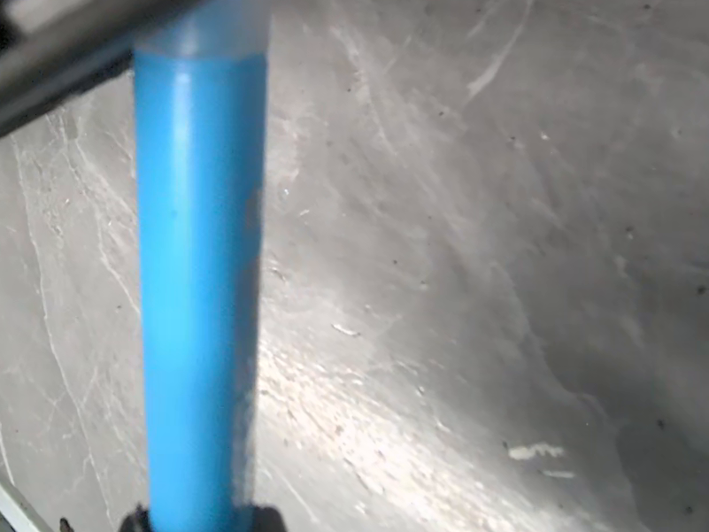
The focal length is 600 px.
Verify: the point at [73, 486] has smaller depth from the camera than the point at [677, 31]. no
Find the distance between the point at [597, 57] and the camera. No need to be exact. In camera coordinates, the point at [597, 57] has a depth of 162 millimetres.
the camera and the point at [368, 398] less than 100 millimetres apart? no
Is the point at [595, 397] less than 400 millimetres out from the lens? yes
